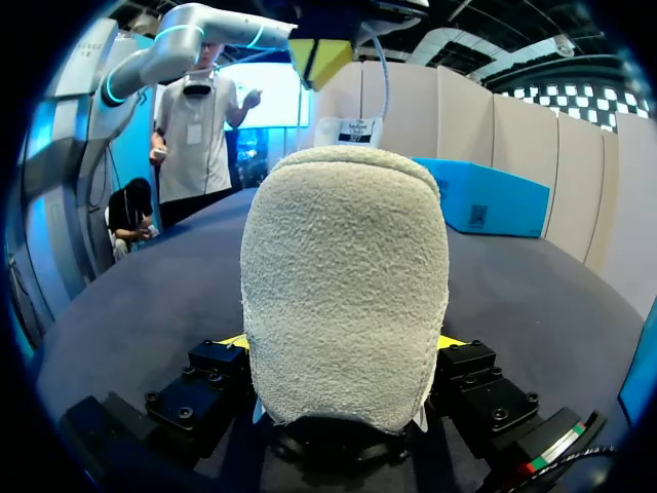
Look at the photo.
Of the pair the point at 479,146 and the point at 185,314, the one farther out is the point at 479,146.
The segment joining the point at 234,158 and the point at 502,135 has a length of 9 ft.
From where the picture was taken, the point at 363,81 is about 5 ft away.
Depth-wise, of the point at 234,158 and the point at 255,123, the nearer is the point at 255,123.
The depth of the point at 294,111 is 5 ft.
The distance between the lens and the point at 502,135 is 5 ft.
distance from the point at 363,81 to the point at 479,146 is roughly 4 ft
